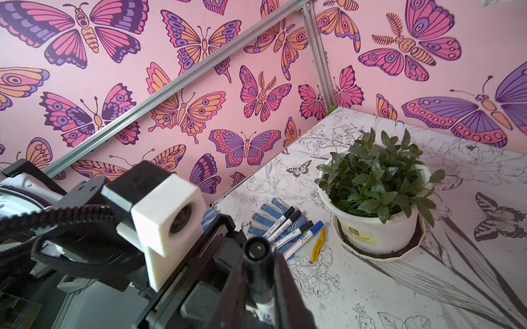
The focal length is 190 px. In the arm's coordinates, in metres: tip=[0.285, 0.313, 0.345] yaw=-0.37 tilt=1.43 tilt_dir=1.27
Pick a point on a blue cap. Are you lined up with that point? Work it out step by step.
Blue cap: at (316, 227)
Going straight down, the gripper lands at: (256, 266)
Offset right in the picture ≈ 0.002 m
Offset up in the picture ≈ 0.216 m
Picture right, in the arm's axes = (cos(yaw), sin(yaw)) = (cos(-0.37), sin(-0.37)) = (0.932, -0.362)
Picture up, in the arm's axes = (-sin(yaw), cos(yaw)) = (0.362, 0.932)
Move = offset right · picture right + offset up · picture up = 0.002 · (0.932, -0.362) + 0.216 · (0.362, 0.932) = (0.080, 0.201) m
Goal = tip + move = (0.285, 0.313) + (0.080, 0.201) = (0.365, 0.514) m
Length of the move = √(0.080² + 0.201²) = 0.216 m
Lined up (within 0.02 m)? 0.216 ≥ 0.02, so no
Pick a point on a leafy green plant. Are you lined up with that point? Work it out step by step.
Leafy green plant: at (373, 176)
Going straight down, the gripper lands at: (256, 266)
Offset right in the picture ≈ 0.114 m
Offset up in the picture ≈ 0.147 m
Picture right, in the arm's axes = (cos(yaw), sin(yaw)) = (cos(-0.37), sin(-0.37)) = (0.932, -0.362)
Picture up, in the arm's axes = (-sin(yaw), cos(yaw)) = (0.362, 0.932)
Move = offset right · picture right + offset up · picture up = 0.114 · (0.932, -0.362) + 0.147 · (0.362, 0.932) = (0.159, 0.096) m
Goal = tip + move = (0.285, 0.313) + (0.159, 0.096) = (0.444, 0.409) m
Length of the move = √(0.159² + 0.096²) = 0.186 m
Lined up (within 0.02 m)? 0.186 ≥ 0.02, so no
